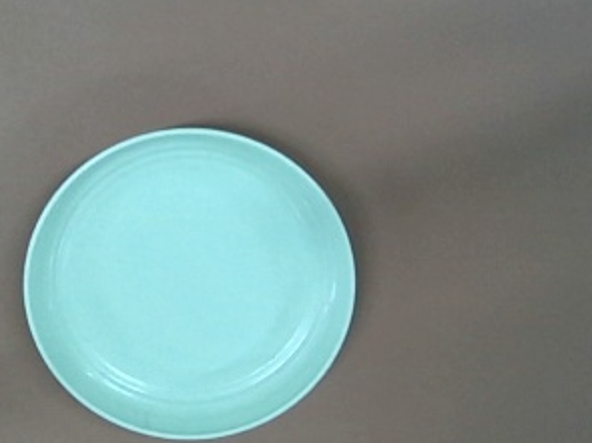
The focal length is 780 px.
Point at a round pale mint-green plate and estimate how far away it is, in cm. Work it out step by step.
Pixel: (189, 287)
Edges: (25, 283), (354, 283)
Apparent span = 354 - 25 = 329 px
Actual span ≈ 19.7 cm
Depth = focal length × actual span / apparent span = 780 × 19.7 / 329 = 46.7 cm
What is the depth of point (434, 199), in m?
0.479
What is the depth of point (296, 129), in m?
0.466
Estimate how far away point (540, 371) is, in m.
0.510
